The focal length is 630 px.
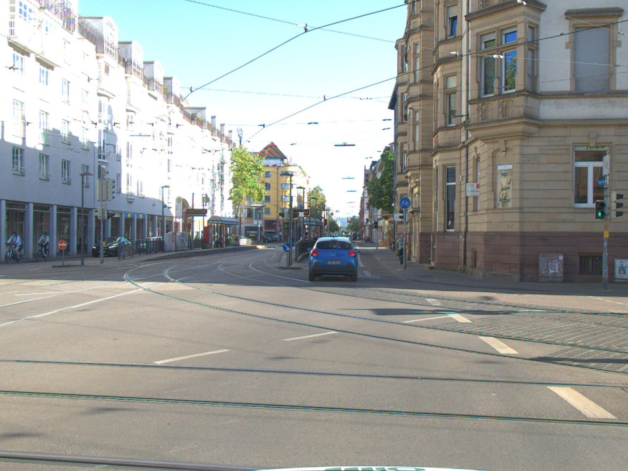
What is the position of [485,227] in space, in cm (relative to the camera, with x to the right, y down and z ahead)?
(665, -29, 2433)

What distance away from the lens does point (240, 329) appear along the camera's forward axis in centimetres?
1146

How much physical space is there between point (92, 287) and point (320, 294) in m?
7.21

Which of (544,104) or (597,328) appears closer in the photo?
(597,328)

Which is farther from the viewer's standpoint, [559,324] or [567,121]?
[567,121]

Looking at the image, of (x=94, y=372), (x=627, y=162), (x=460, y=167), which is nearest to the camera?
(x=94, y=372)

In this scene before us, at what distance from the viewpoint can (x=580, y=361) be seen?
8.59 metres

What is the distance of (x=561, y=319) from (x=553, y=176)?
35.7ft

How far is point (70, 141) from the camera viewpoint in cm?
4732

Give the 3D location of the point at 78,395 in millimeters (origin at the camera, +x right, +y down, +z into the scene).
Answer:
(-2536, 1650, 6971)

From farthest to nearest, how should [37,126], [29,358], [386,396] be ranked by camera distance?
[37,126]
[29,358]
[386,396]

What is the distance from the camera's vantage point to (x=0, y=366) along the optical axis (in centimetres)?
859

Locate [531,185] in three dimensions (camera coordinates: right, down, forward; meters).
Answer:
(7.80, -1.72, 22.41)

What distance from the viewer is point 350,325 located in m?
11.8

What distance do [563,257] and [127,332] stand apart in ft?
52.6

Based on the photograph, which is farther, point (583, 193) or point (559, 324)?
point (583, 193)

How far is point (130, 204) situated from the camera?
6006 cm

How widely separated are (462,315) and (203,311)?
18.3ft

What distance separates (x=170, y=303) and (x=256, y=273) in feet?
33.1

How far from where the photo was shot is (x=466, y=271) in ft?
87.6

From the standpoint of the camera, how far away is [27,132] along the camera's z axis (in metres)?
41.0

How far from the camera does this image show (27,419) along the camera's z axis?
620 centimetres

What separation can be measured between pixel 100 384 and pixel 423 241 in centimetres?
3107
